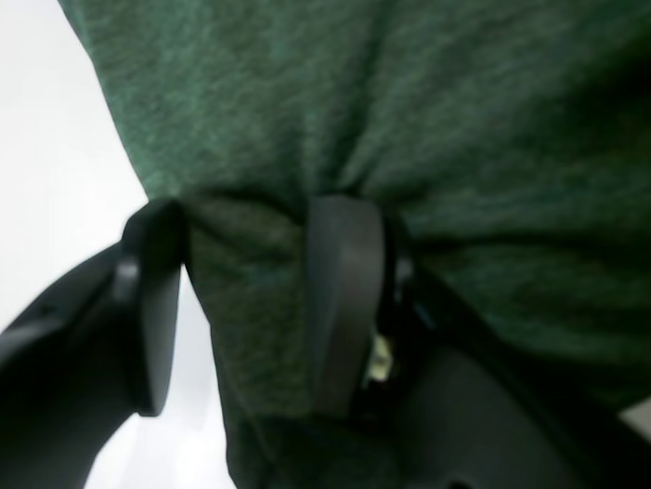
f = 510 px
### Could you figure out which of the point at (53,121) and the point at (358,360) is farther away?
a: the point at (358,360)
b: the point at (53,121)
b

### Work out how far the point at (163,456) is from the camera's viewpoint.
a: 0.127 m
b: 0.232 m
a

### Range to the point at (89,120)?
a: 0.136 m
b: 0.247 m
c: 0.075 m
a

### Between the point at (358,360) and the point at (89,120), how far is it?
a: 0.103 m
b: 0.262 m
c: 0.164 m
a

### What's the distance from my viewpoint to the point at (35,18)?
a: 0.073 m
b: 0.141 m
b

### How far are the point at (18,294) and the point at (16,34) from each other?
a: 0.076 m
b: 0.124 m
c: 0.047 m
a

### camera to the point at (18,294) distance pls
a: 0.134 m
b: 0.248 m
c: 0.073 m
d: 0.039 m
a

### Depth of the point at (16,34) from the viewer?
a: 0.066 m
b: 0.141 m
b

